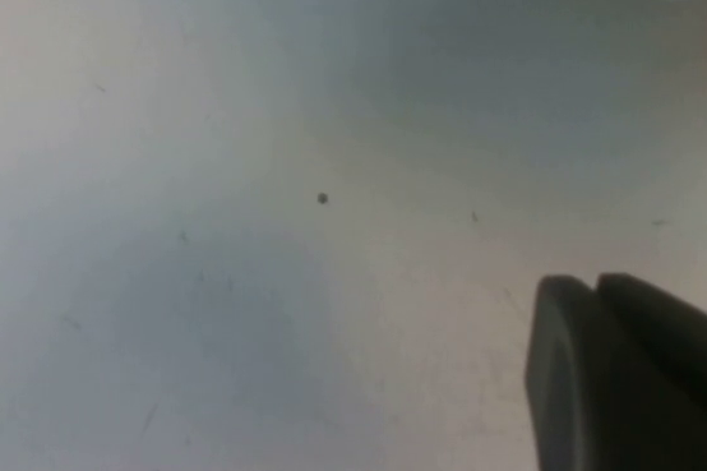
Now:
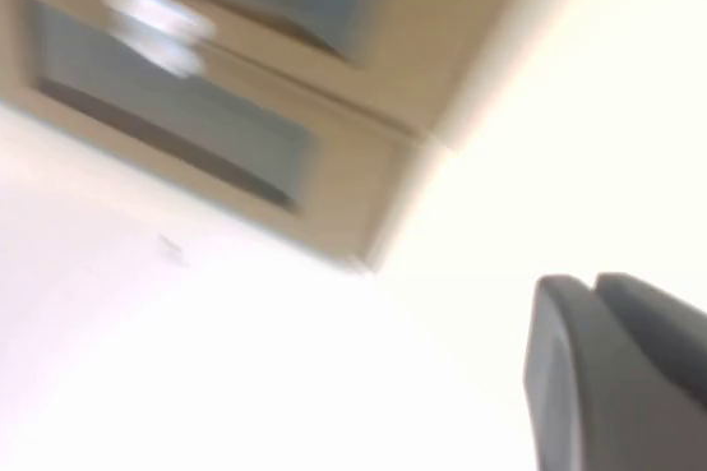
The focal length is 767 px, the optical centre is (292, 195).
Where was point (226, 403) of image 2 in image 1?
out of view
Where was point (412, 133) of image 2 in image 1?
out of view
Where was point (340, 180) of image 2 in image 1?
out of view
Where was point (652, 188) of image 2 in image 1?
out of view
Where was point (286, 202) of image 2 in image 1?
out of view
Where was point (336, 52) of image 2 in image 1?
out of view
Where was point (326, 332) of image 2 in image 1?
out of view
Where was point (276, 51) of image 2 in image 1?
out of view
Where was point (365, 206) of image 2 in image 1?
out of view
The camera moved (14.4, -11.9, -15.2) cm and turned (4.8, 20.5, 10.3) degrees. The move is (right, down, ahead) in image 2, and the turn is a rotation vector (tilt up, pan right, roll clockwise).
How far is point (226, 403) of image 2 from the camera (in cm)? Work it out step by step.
Match in image 1: out of view, so can't triangulate
Depth by eye ≈ 42.1 cm
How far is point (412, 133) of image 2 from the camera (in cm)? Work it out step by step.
Match in image 1: out of view, so can't triangulate
Depth by eye ≈ 34.1 cm
